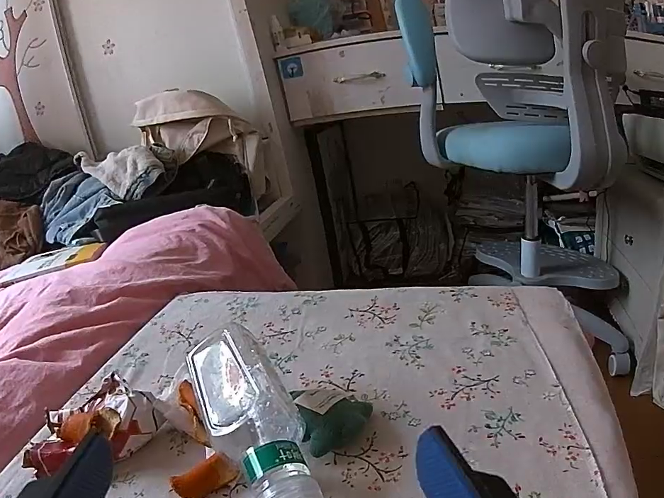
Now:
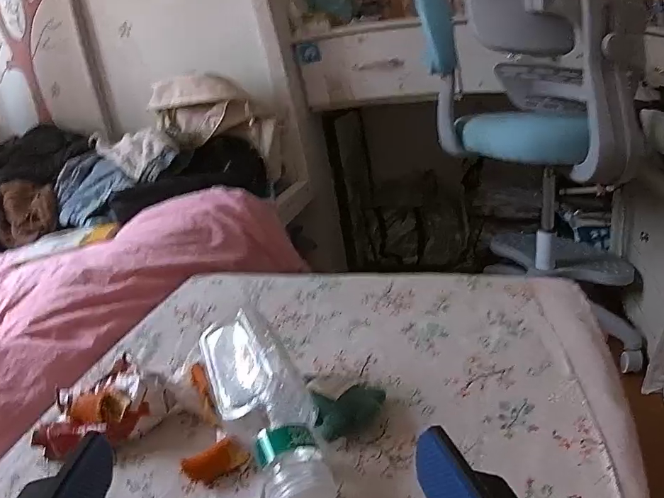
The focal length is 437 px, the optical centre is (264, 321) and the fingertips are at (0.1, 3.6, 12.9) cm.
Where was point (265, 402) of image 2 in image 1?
[253, 418]
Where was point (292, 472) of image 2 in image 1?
[281, 488]
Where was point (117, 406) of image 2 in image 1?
[107, 424]
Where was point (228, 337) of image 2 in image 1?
[215, 355]
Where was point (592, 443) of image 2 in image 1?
[579, 448]
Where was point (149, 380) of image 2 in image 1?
[137, 398]
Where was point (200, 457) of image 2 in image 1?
[189, 474]
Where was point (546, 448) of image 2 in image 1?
[532, 455]
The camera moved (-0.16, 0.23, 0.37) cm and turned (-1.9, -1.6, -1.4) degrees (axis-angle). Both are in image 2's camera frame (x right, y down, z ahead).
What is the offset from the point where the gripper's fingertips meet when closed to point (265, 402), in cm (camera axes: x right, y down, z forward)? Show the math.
In image 1: (253, 418)
Lens distortion: small
Corrected for the turn = (253, 418) rotated by (1.9, 1.6, 1.4) degrees = (263, 403)
Disparity in x = 263 - 265 = -2 px, too small to triangulate
Depth by eye ≈ 26.5 cm
Right of the camera = (x - centre x) * depth / focal length = (265 - 264) * 26.5 / 437 = 0.1 cm
Down from the camera = (y - centre y) * depth / focal length = (402 - 321) * 26.5 / 437 = 4.9 cm
Offset = (right, down, depth) - fingertips = (0.1, 4.9, 26.5) - (0.1, 3.6, 12.9) = (0.0, 1.3, 13.6) cm
Would closing now pinch that exact spot? no
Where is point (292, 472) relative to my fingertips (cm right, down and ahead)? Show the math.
In image 1: (281, 488)
Lens distortion: small
Corrected for the turn = (281, 488) rotated by (1.9, 1.6, 1.4) degrees = (289, 472)
Disparity in x = 289 - 292 = -3 px, too small to triangulate
Depth by eye ≈ 23.8 cm
Right of the camera ≈ 1.6 cm
Down from the camera ≈ 8.6 cm
Offset = (right, down, depth) - fingertips = (1.6, 8.6, 23.8) - (0.1, 3.6, 12.9) = (1.5, 5.0, 10.9) cm
Would closing now pinch that exact spot? no
